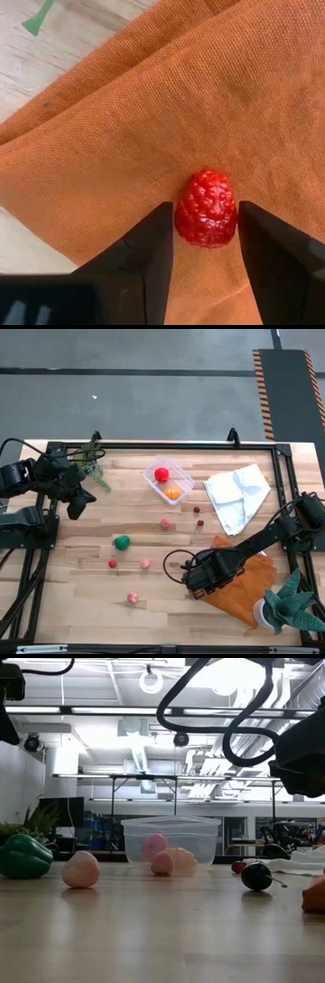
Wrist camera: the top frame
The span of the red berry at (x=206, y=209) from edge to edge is 2.0 cm.
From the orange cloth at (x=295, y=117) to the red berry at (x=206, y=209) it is 4.2 cm.
